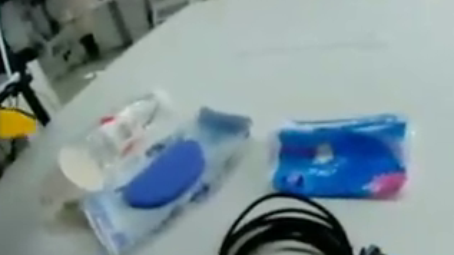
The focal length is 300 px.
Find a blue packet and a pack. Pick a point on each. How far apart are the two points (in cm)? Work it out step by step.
Blue packet: pixel (343, 158), depth ≈ 28.8 cm
Pack: pixel (159, 178), depth ≈ 33.1 cm
Difference across the image ≈ 19.8 cm
Depth difference = 33.1 - 28.8 = 4.3 cm
Straight-line distance = sqrt(difference across the image^2 + depth difference^2) = sqrt(19.8^2 + 4.3^2) = 20.3 cm
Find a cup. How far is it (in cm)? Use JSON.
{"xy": [72, 175], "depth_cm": 28.8}
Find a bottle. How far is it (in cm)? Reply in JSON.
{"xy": [122, 128], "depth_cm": 39.1}
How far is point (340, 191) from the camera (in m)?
0.262
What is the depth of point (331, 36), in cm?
55.0
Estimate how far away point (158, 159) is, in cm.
36.1
